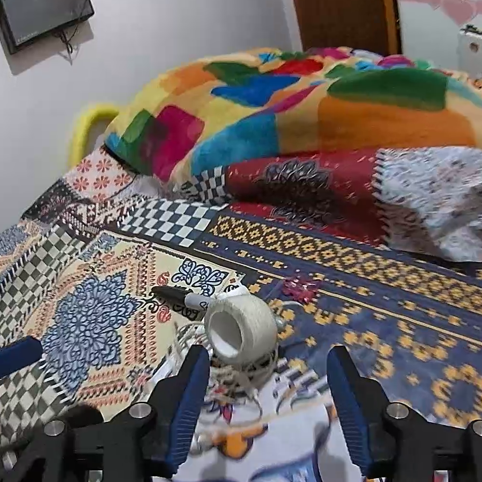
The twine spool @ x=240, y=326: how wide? It's about 40 millimetres across.
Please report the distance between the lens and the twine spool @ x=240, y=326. Its depth is about 160 millimetres.
